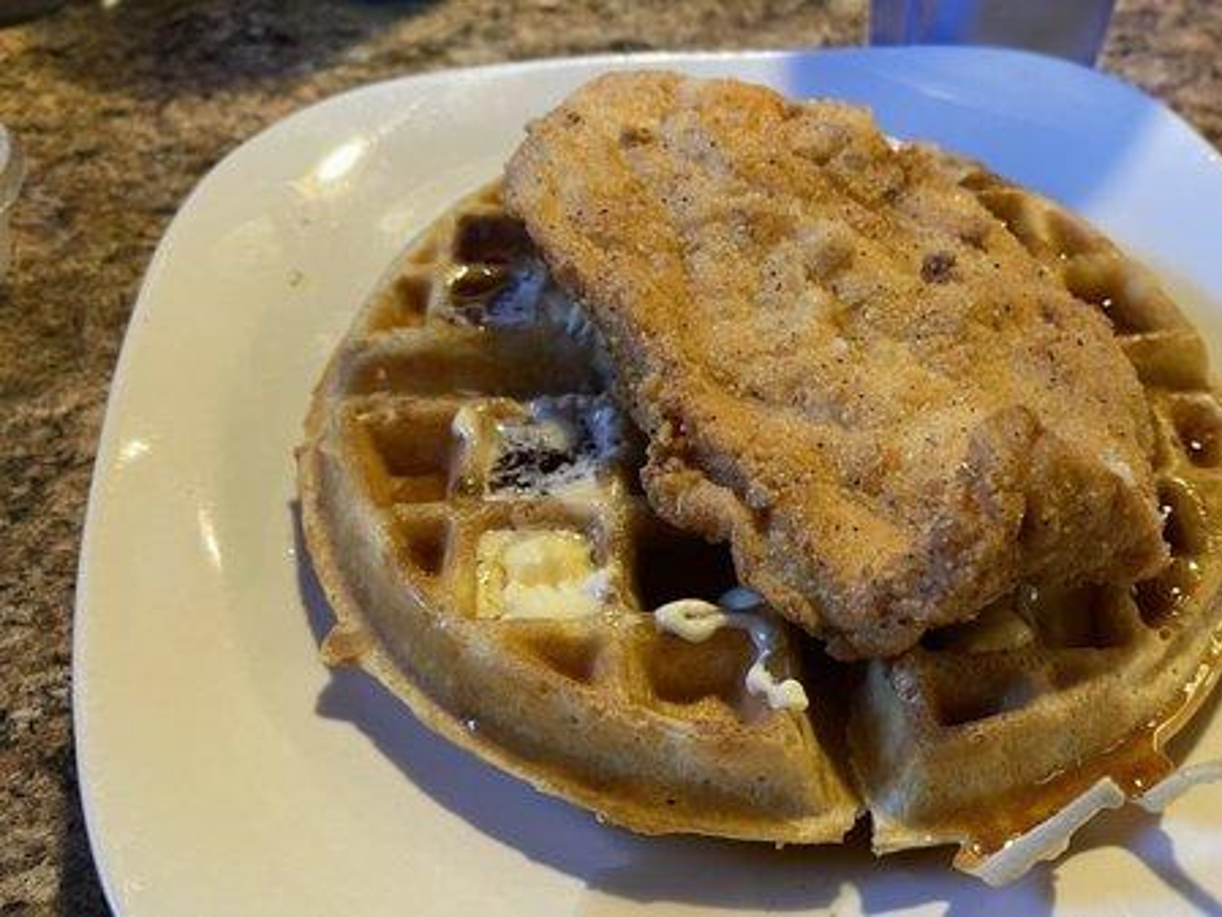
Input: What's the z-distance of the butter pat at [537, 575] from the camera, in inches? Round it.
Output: roughly 18 inches
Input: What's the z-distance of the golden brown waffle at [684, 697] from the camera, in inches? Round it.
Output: roughly 17 inches
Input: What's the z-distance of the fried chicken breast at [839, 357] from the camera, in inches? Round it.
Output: roughly 18 inches
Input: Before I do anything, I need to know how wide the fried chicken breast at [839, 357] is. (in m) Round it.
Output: roughly 0.08 metres
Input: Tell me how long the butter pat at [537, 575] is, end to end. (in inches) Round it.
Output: roughly 1 inch
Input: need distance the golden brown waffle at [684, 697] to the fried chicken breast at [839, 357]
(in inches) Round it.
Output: roughly 3 inches
